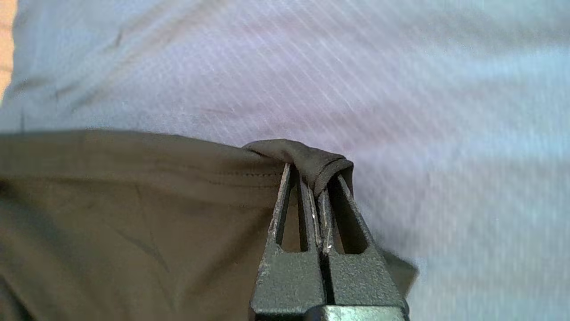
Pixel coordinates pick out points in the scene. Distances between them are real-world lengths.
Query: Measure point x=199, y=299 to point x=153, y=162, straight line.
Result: About 107 mm apart.
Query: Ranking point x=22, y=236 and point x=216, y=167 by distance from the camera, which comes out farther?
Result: It's point x=22, y=236.
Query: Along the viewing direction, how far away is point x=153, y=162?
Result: Estimated at 221 mm.
